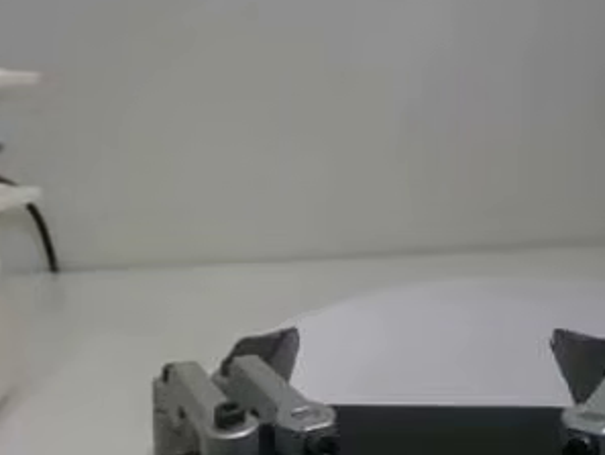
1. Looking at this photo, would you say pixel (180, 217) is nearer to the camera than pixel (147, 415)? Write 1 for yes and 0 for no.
0
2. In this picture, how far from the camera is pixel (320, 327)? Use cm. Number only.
42.9
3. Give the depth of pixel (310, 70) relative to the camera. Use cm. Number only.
64.3
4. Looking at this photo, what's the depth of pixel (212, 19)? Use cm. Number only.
63.7
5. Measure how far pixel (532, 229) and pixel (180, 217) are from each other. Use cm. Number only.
35.6
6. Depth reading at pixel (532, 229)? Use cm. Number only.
67.0
